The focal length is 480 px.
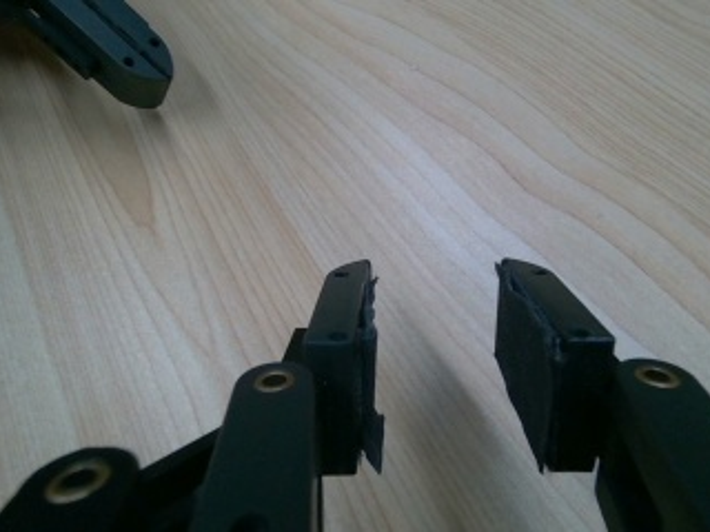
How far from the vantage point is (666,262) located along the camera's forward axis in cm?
13.4

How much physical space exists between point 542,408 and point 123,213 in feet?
0.468

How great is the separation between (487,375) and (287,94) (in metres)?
0.127

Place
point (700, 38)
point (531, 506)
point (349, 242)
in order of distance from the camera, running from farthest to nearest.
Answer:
point (700, 38), point (349, 242), point (531, 506)

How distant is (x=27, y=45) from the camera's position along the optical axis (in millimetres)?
215

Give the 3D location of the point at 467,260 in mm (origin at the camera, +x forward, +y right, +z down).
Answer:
(141, 33, -2)

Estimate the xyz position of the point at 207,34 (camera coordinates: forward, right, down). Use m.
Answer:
(0.208, -0.062, -0.098)

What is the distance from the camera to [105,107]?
0.624 ft

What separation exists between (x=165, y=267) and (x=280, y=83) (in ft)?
0.279

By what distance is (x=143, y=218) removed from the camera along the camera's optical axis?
16.1 centimetres

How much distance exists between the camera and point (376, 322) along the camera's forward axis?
134mm

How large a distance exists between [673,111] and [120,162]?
19.6cm

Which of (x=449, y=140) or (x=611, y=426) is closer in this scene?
(x=611, y=426)

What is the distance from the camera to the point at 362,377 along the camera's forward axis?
0.257ft

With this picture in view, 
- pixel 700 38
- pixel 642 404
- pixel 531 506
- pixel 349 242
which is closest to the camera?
pixel 642 404

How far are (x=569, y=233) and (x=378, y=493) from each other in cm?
9.2

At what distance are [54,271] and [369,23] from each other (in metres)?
0.150

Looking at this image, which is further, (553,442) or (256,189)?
(256,189)

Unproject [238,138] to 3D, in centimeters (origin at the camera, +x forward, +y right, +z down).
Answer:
(17.5, -4.1, -4.5)

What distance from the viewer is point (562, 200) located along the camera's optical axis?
148 mm

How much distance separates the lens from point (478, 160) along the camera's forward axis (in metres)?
0.159

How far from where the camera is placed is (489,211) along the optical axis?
0.487 ft

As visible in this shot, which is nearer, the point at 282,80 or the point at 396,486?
the point at 396,486
